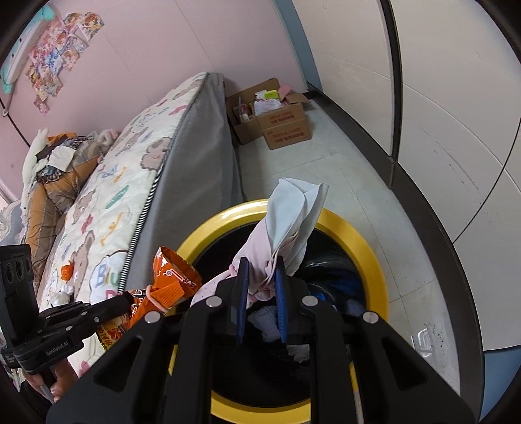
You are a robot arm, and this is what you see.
Tip to tip, the box at pixel 295,131 measures about 11.0 inches.
Relative to the camera, the box at pixel 295,131 sits at a depth of 44.9 inches.
